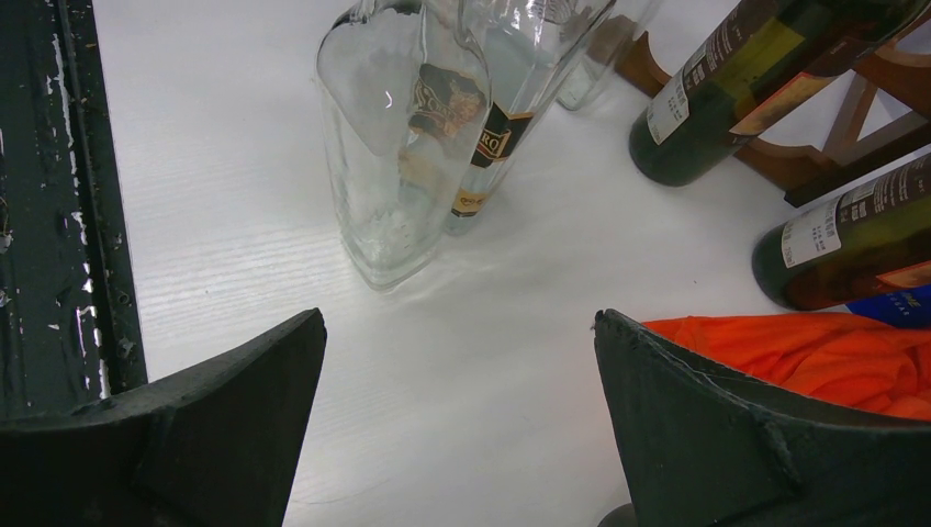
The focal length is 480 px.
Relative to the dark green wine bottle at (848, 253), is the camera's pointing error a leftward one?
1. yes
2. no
1
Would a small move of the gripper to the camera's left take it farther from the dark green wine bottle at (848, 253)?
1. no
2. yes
2
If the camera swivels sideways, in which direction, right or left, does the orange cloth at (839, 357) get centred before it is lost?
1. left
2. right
2
